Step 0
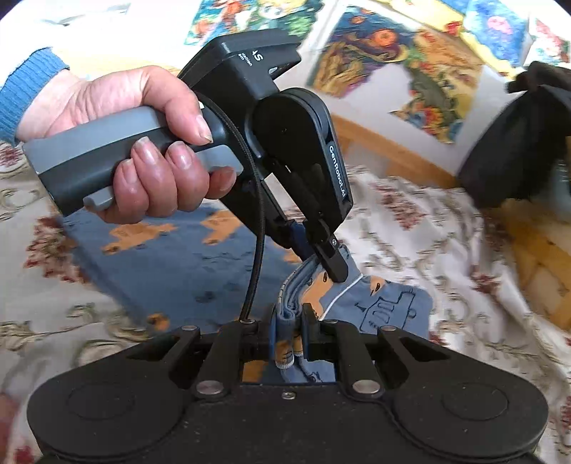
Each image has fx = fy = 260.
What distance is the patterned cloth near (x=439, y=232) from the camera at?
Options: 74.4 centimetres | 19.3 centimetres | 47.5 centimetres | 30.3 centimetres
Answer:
47.5 centimetres
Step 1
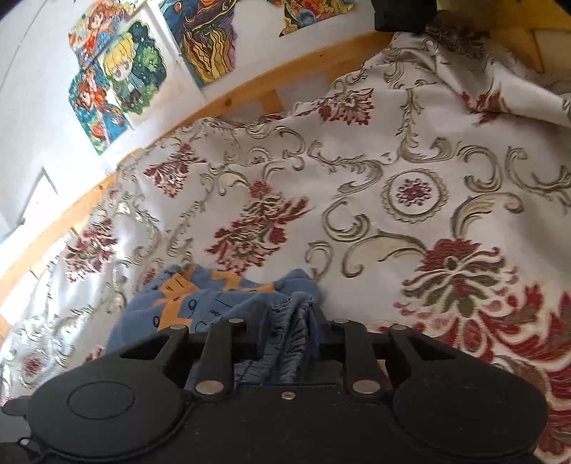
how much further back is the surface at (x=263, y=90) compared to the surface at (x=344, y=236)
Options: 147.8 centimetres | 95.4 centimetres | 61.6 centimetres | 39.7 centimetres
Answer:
39.7 centimetres
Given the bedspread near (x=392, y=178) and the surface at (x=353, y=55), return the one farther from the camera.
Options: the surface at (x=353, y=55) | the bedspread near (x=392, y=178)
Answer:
the surface at (x=353, y=55)
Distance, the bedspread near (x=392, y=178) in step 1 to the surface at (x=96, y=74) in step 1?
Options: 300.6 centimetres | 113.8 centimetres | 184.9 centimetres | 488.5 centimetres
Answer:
113.8 centimetres
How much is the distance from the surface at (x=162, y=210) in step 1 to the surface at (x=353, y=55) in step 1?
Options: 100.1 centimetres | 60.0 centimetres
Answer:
60.0 centimetres
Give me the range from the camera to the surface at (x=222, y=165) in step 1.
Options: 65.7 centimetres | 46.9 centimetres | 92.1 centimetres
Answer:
46.9 centimetres
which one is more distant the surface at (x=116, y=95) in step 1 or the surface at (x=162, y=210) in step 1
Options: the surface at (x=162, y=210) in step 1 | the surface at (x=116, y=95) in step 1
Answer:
the surface at (x=116, y=95) in step 1
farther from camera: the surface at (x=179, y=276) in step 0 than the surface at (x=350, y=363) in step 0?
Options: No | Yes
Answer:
Yes
